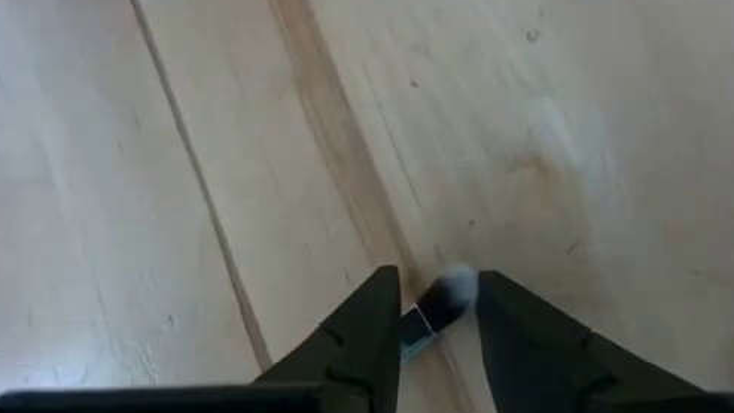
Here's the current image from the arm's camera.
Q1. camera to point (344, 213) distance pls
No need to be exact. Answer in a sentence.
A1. The scene depth at point (344, 213) is 113 mm.

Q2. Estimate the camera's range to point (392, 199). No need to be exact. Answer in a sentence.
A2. Seen from the camera, point (392, 199) lies at a depth of 110 mm.

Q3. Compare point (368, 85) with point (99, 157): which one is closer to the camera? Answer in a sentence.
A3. Between point (368, 85) and point (99, 157), the lens is nearest to point (368, 85).

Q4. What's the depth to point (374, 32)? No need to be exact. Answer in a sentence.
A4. Seen from the camera, point (374, 32) lies at a depth of 112 mm.

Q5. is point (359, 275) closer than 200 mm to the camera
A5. Yes

